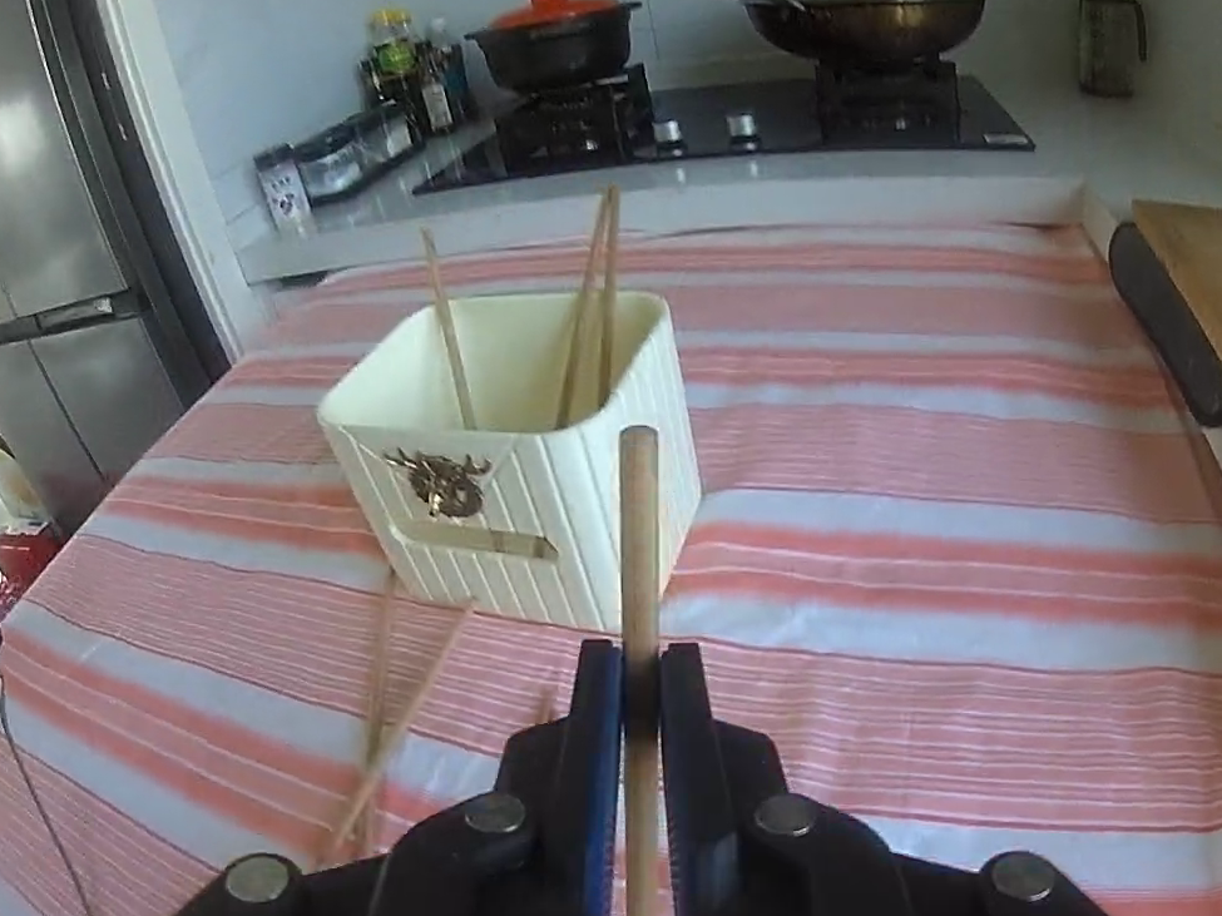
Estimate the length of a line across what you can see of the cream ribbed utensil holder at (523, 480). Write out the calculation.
True size: about 18.5 cm
Opposite edges: (337, 461), (696, 461)
Size in the image = 696 - 337 = 359 px
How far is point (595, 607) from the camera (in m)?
0.368
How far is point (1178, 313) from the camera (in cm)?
41.7
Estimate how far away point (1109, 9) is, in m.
0.813
